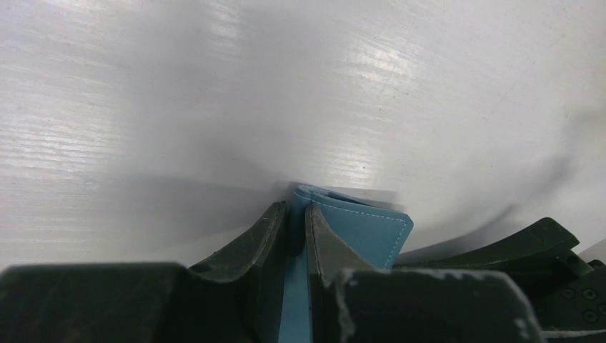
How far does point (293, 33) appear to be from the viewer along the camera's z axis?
12.3 centimetres

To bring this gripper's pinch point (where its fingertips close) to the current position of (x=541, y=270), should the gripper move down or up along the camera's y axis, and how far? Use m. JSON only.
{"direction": "down", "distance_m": 0.045}

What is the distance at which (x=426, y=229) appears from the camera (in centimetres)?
20.4

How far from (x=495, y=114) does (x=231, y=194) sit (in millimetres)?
161

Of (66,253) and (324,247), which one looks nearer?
(324,247)

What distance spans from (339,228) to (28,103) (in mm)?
131

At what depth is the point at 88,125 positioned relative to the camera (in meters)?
0.109

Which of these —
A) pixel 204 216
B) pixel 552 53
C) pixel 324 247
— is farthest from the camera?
pixel 552 53

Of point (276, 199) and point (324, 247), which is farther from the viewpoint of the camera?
point (276, 199)

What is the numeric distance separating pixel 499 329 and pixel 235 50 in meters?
0.116

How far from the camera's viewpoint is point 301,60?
12.8cm

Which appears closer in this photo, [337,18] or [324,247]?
[324,247]

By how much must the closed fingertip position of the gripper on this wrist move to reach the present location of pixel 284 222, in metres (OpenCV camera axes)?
(-0.005, 0.003, -0.021)

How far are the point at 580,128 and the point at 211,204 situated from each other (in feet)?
0.864

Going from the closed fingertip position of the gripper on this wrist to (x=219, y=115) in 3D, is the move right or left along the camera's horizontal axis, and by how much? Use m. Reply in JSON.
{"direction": "left", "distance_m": 0.030}

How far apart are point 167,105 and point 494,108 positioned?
7.00 inches

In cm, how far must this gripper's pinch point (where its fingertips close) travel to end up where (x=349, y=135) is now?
4.4

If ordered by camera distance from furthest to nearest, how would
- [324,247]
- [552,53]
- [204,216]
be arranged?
1. [552,53]
2. [204,216]
3. [324,247]

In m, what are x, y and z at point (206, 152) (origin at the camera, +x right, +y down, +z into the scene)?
(-0.042, -0.009, 0.128)

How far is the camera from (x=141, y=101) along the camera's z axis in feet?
0.367

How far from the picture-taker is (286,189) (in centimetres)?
15.0

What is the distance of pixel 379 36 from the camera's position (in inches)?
5.39

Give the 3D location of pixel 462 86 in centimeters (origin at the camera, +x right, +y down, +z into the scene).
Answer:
(8.4, -4.8, 16.7)

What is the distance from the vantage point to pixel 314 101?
138mm

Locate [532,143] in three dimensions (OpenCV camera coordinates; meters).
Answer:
(0.154, -0.022, 0.211)

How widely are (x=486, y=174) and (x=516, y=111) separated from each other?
43 millimetres

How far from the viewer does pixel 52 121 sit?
104 millimetres
